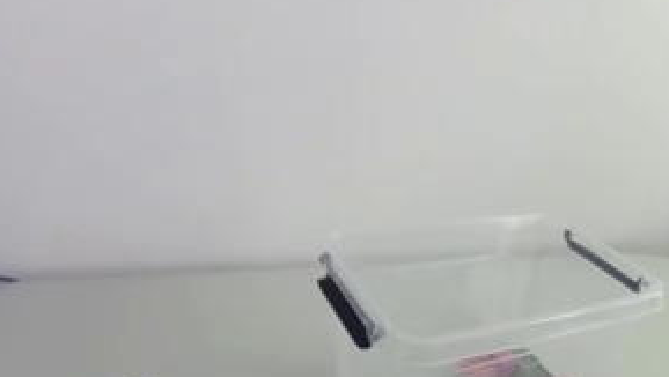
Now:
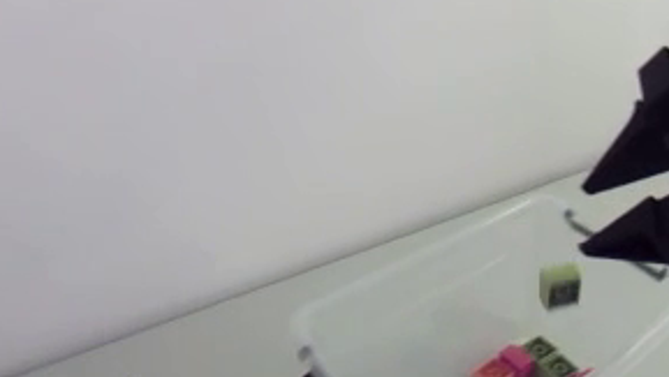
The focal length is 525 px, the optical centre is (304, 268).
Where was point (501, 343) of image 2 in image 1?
[490, 344]
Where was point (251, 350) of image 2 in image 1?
[265, 308]
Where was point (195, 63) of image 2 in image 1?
[288, 54]
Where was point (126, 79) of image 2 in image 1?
[229, 50]
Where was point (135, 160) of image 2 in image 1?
[215, 120]
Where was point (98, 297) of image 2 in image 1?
[143, 232]
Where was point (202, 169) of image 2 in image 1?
[268, 146]
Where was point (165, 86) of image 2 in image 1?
[259, 66]
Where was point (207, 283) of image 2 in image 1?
[241, 250]
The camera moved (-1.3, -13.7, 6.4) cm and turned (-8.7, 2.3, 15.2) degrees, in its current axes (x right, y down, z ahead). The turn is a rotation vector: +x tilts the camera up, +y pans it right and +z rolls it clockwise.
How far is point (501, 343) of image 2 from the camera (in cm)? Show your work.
In image 1: (490, 344)
Lens distortion: too large to triangulate
Estimated depth ~ 55.9 cm
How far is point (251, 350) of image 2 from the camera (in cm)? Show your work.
In image 1: (265, 308)
Lens distortion: small
Corrected for the turn = (265, 308) rotated by (8.7, -2.3, -15.2) degrees = (245, 241)
Disparity in y = 241 - 350 = -109 px
Pixels from centre = 241 - 268 = -27 px
Depth = (focal length * move down - pixels from centre * move ahead) / disparity = (525 * (-13.7) - (-27) * 6.4) / (-109) = (-7192.5 - (-172.8)) / (-109) = -7019.7 / (-109) = 64.4 cm
